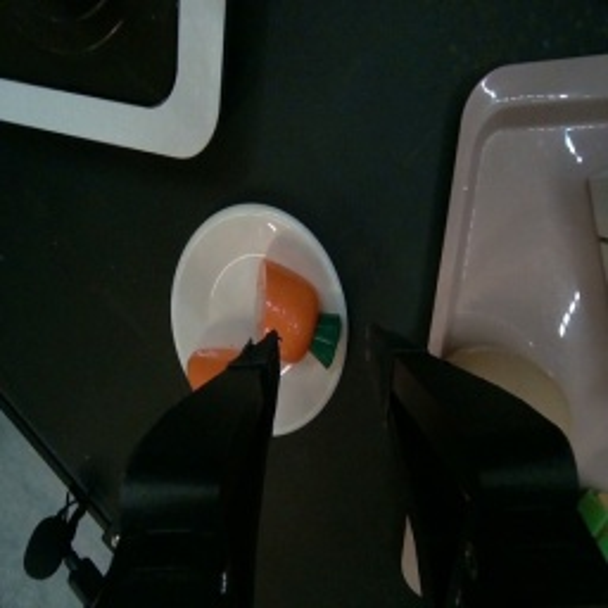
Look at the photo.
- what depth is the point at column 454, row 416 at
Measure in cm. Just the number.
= 8.2
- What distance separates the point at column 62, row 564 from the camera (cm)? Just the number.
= 26.3
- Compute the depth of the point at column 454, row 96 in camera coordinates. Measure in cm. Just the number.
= 17.3
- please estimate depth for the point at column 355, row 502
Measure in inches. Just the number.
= 8.7
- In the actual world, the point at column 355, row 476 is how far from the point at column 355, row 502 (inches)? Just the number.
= 0.5
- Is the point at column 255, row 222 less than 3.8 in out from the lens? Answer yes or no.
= no
